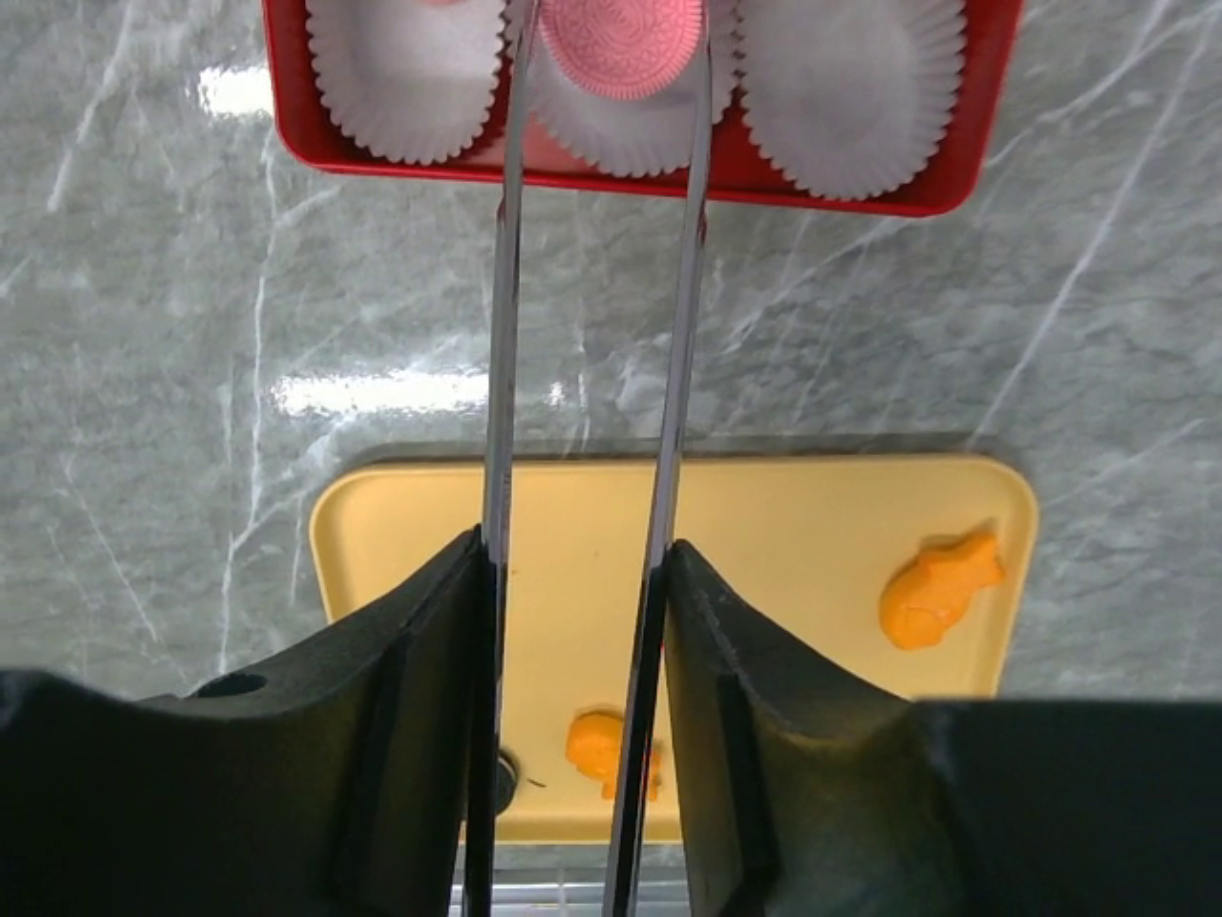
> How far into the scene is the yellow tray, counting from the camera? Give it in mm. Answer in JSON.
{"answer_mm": 326}
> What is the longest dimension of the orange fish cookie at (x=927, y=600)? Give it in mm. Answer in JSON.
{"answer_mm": 63}
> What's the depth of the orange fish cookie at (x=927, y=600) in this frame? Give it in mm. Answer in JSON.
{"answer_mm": 321}
